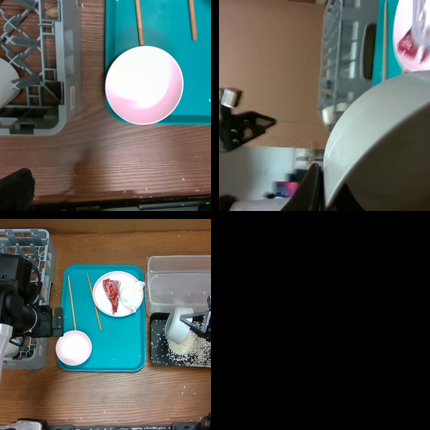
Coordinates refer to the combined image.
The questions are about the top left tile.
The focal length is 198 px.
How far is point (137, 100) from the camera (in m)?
0.341
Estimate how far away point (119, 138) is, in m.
0.374
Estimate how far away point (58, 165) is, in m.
0.377
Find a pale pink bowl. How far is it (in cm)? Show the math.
Pixel: (144, 85)
Edge pixels: (144, 45), (144, 124)
Size in the image = 124 - 45 = 79 px
Physical size ~ 12.0 cm
Depth = focal length * physical size / size in the image = 198 * 12.0 / 79 = 30.1 cm
